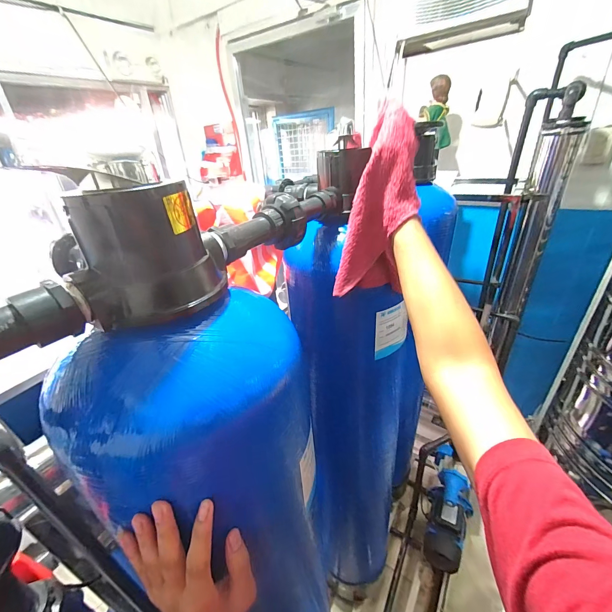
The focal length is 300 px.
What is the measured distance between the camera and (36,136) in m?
1.632

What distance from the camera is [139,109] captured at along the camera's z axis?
1976mm

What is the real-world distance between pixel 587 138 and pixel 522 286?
0.762 m

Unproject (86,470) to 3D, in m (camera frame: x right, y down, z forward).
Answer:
(-0.180, 0.135, 0.244)

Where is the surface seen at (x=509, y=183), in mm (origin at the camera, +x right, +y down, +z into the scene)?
(824, -493, 1202)

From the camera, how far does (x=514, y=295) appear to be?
4.178 ft

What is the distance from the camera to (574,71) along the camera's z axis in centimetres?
129.2

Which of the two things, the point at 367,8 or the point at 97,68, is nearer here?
the point at 367,8

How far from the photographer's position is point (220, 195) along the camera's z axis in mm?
2516

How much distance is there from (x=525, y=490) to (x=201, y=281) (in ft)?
0.992

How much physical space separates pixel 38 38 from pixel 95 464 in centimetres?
224.4

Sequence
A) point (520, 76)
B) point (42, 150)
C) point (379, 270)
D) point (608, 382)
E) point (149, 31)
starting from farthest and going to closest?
point (149, 31) → point (42, 150) → point (520, 76) → point (608, 382) → point (379, 270)

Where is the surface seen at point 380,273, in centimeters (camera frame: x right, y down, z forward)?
(11.8, -5.2, 47.3)

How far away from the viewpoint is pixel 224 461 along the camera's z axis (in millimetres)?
280

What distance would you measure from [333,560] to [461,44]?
2.218 m

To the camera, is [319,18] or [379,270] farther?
[319,18]

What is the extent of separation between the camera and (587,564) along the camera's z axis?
0.170m

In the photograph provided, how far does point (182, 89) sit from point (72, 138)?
33.13 inches

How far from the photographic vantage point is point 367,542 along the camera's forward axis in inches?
41.56

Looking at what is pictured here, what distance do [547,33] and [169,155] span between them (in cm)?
230.4

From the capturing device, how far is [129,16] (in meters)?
1.793

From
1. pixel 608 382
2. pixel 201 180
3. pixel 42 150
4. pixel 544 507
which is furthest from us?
pixel 201 180

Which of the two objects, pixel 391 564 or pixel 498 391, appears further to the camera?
pixel 391 564
